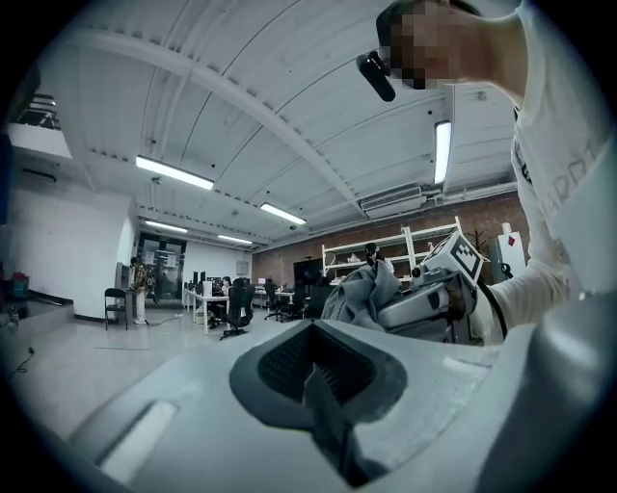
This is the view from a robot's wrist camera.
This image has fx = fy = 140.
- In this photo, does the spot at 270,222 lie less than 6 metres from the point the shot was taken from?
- Yes.
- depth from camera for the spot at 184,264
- 4.54 metres.
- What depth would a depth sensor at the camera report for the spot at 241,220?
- 4.22 metres.
